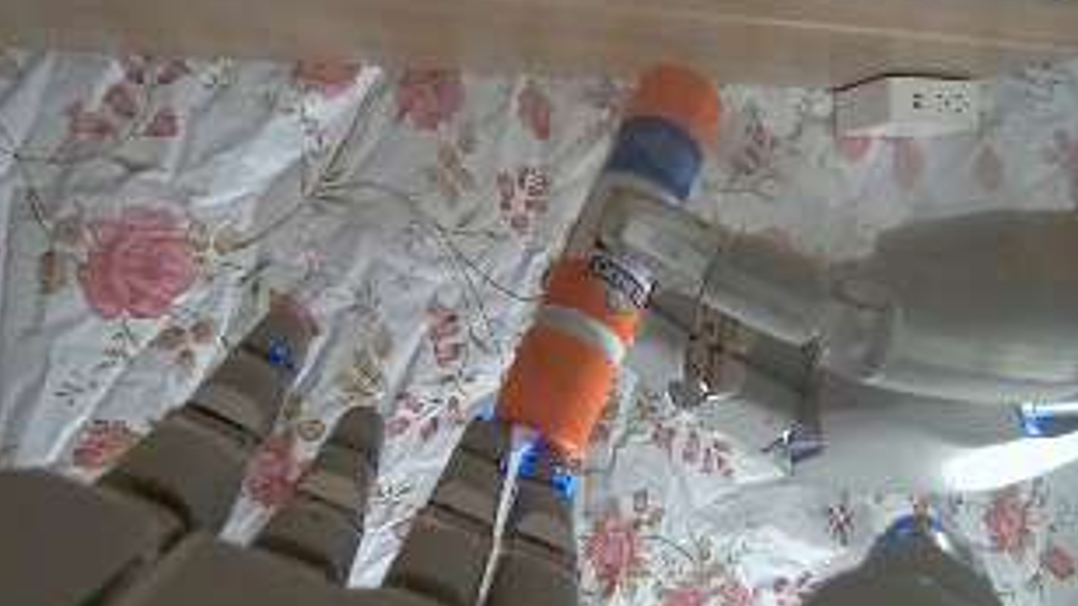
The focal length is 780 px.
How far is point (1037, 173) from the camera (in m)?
0.93
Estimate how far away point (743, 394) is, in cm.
24.7
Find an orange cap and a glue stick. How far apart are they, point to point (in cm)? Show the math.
Orange cap: at (677, 96), depth ~ 22.1 cm
Glue stick: at (575, 345), depth ~ 20.3 cm
Offset in the image plane ~ 7.3 cm
Depth offset = 22.1 - 20.3 = 1.8 cm
Distance = sqrt(offset in the image plane**2 + depth offset**2) = sqrt(7.3**2 + 1.8**2) = 7.5 cm
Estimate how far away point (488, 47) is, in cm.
61.1
